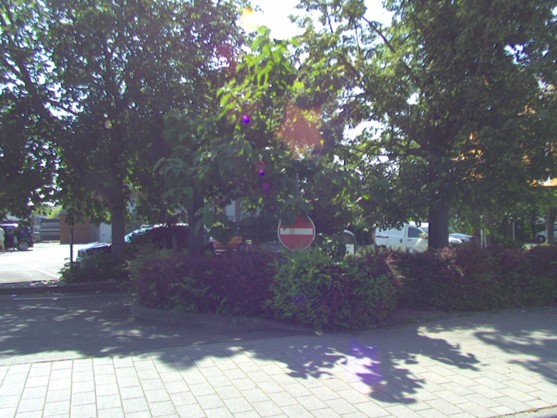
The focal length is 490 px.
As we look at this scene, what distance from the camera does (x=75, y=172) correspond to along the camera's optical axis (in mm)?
13437

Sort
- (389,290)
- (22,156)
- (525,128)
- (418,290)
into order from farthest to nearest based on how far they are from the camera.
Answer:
(22,156) → (525,128) → (418,290) → (389,290)

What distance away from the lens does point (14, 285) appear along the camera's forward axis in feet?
42.5

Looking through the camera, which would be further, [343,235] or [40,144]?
[40,144]

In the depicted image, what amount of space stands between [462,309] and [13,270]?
1677 cm

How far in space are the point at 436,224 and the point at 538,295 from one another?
2545mm

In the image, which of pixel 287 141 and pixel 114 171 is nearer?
pixel 287 141

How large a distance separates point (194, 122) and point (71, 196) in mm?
7764

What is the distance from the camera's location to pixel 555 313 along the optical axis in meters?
7.39

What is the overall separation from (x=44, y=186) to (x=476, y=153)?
34.6 ft

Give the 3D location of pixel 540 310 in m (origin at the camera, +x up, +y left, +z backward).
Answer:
(-1.52, -4.03, -7.50)

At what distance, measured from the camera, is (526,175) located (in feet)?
28.4

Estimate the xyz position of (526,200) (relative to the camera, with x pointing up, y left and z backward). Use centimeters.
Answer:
(15, -450, -892)

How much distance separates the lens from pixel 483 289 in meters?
7.34

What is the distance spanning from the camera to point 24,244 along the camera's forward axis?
3100cm

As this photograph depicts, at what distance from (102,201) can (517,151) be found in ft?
43.1

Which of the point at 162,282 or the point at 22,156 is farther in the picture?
the point at 22,156

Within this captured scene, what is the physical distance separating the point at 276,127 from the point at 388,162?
299 centimetres

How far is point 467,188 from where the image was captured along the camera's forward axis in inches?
362

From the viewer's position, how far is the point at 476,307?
289 inches

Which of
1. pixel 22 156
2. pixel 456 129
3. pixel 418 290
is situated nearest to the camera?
pixel 418 290

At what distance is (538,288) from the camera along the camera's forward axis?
305 inches

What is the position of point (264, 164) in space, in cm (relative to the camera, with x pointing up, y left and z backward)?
(69, 22, -773)
